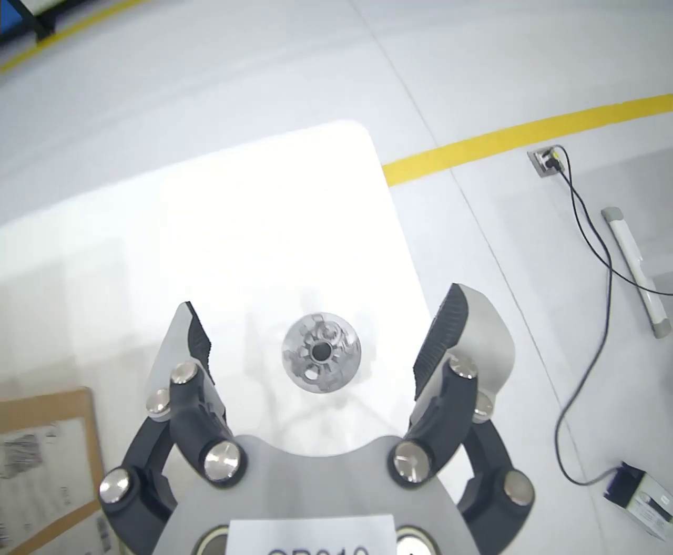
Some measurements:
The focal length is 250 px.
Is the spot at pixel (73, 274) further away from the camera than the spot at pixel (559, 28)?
no
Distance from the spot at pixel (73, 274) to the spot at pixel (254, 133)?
approximately 37.1 in
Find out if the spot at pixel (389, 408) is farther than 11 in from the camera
no
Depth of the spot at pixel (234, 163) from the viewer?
approximately 11.3 in
